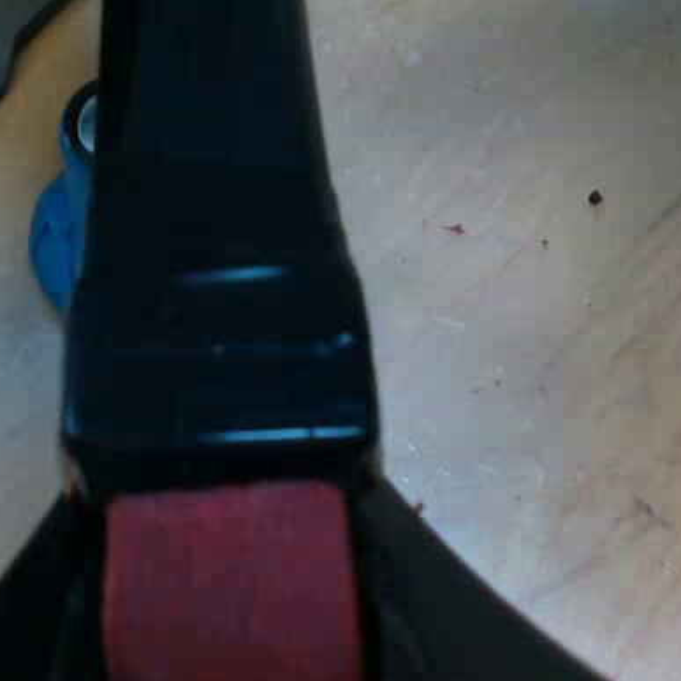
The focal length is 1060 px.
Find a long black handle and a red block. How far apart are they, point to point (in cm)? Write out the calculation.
Long black handle: pixel (213, 173), depth ≈ 9.4 cm
Red block: pixel (226, 630), depth ≈ 8.3 cm
Gap across the image ≈ 3.7 cm
Depth gap = 9.4 - 8.3 = 1.1 cm
Distance = √(gap across the image² + depth gap²) = √(3.7² + 1.1²) = 3.9 cm
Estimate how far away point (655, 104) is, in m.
0.297
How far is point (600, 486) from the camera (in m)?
0.262
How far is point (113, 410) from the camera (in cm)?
8.5
